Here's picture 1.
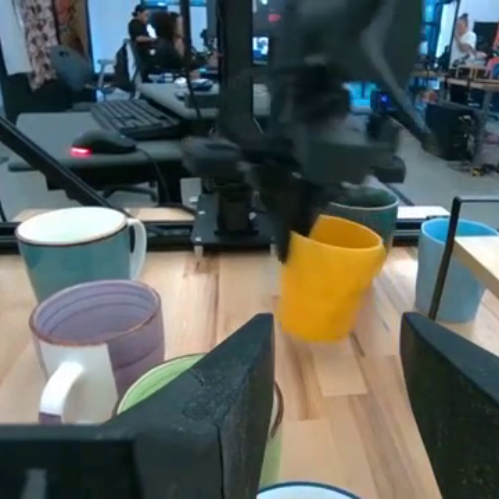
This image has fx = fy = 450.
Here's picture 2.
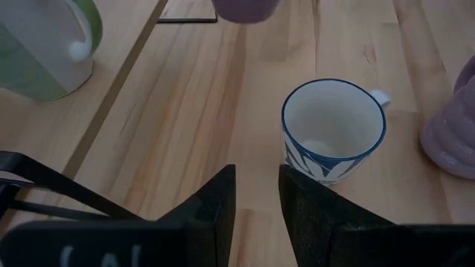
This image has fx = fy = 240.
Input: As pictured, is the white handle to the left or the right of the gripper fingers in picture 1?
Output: left
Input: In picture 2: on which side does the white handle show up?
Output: right
